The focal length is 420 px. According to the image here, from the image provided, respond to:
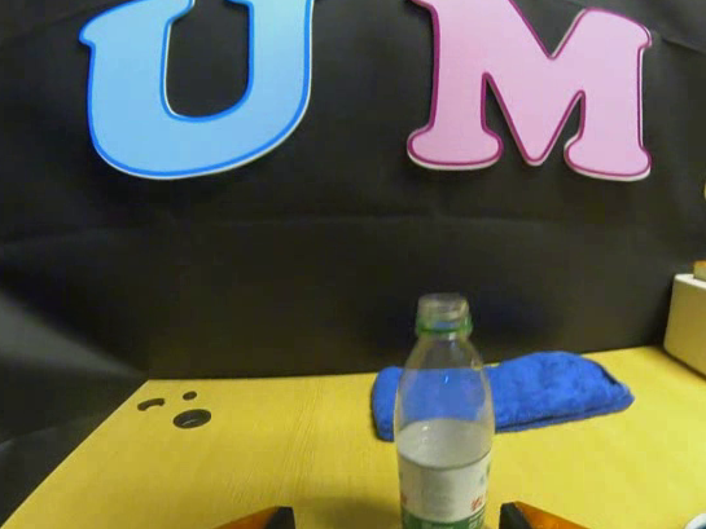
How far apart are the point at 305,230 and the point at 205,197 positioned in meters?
0.13

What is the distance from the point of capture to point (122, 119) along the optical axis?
1.388ft

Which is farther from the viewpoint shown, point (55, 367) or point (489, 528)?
point (55, 367)

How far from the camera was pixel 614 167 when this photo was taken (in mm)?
465

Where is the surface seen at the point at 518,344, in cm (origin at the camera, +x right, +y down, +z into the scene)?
(24.4, 13.0, 56.4)

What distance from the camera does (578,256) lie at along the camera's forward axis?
1.698ft

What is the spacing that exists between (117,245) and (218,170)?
0.613ft

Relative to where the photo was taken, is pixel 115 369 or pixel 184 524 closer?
pixel 184 524

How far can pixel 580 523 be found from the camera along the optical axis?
0.24m

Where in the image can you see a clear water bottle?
(443, 433)

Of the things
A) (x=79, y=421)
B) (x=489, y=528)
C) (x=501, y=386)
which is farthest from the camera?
(x=79, y=421)

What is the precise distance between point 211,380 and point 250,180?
36.6 cm

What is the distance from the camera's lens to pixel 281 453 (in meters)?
0.41

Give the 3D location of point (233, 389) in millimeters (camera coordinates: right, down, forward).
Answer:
(-184, 209, 582)

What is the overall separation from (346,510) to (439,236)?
36.6 cm

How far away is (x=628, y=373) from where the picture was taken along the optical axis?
52.0 centimetres

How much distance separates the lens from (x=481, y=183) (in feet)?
1.57

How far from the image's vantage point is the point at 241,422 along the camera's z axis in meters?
0.48
